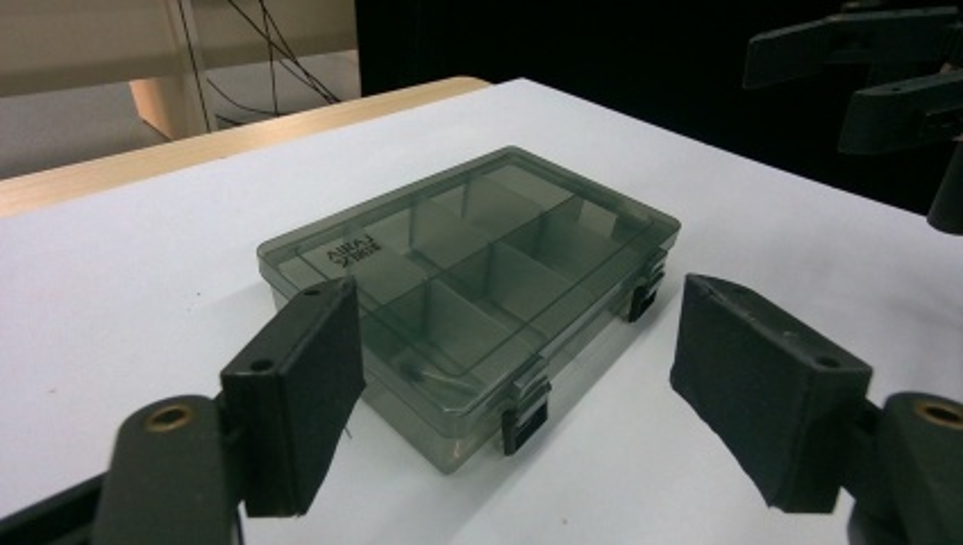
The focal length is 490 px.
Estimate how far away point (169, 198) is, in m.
0.34
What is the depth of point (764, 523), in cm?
20.0
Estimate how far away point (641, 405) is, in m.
0.24
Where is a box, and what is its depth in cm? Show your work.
Position in the image: (455, 244)
Edge pixels: (400, 189), (592, 382)
Apparent span = √((592 - 400)² + (382 - 189)²) = 272 px
True span ≈ 15.2 cm
Depth = focal length × true span / apparent span = 490 × 15.2 / 272 = 27.4 cm
